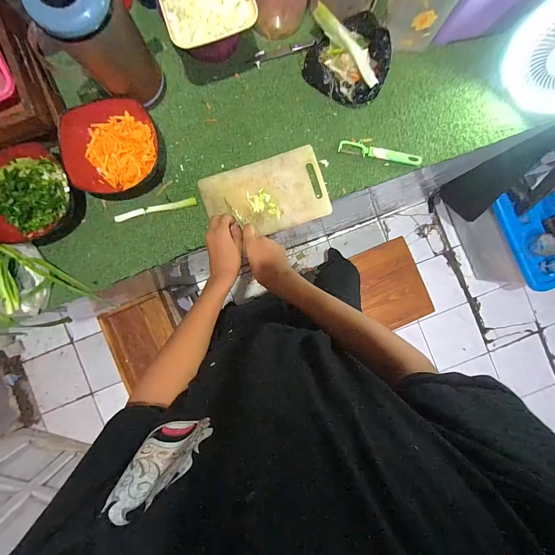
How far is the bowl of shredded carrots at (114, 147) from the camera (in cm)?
57.8
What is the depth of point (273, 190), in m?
0.589
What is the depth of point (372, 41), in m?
0.529
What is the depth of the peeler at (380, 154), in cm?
60.1
